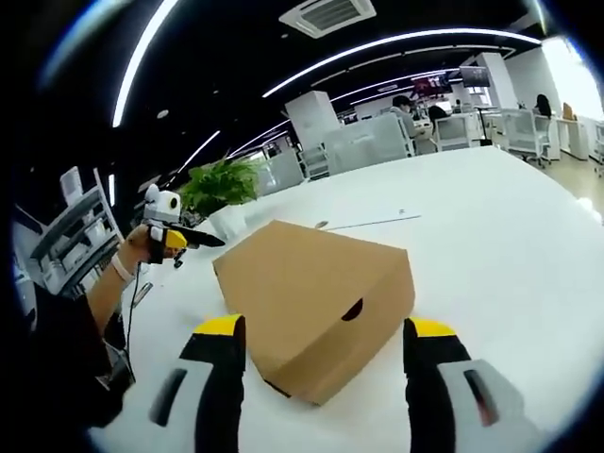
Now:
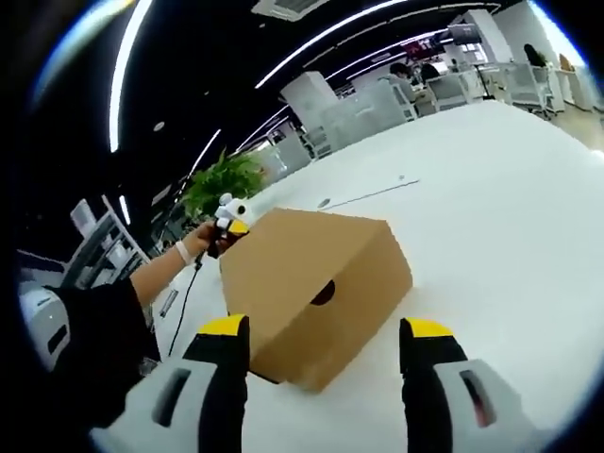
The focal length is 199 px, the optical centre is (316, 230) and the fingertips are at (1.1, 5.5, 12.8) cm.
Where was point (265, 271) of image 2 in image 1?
[277, 283]
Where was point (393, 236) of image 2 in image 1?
[409, 264]
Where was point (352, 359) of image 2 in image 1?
[356, 374]
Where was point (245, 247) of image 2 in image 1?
[247, 256]
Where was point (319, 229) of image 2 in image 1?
[333, 250]
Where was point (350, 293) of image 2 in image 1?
[369, 311]
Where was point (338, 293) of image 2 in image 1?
[363, 310]
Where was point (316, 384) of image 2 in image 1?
[321, 398]
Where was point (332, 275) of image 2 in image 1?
[360, 294]
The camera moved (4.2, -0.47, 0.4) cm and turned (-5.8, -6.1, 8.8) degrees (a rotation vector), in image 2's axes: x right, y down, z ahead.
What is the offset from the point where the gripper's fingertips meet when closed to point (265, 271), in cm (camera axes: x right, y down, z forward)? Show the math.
Same point in image 1: (277, 283)
Lens distortion: small
With the camera's turn undone = (277, 283) rotated by (5.8, 6.1, -8.8) degrees = (306, 265)
Parallax in x = 306 - 265 = 41 px
Pixels from centre = 306 - 316 = -10 px
Depth = (focal length × move right - pixels from centre × move ahead) / parallax = (199 × 4.2 - (-10) × 0.4) / 41 = (835.8 - (-4)) / 41 = 839.8 / 41 = 20.5 cm
Right of the camera ≈ -5.5 cm
Down from the camera ≈ 4.3 cm
Offset = (right, down, depth) - fingertips = (-5.5, 4.3, 20.5) - (1.1, 5.5, 12.8) = (-6.6, -1.2, 7.7) cm
Is that point where the fingertips would close? no
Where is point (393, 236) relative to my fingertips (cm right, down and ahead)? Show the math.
Same point in image 1: (409, 264)
Lens distortion: too large to triangulate
Depth by eye ≈ 15.3 cm
Right of the camera ≈ 6.2 cm
Down from the camera ≈ 0.5 cm
Offset = (right, down, depth) - fingertips = (6.2, 0.5, 15.3) - (1.1, 5.5, 12.8) = (5.1, -5.0, 2.5) cm
Is that point where the fingertips would close? no
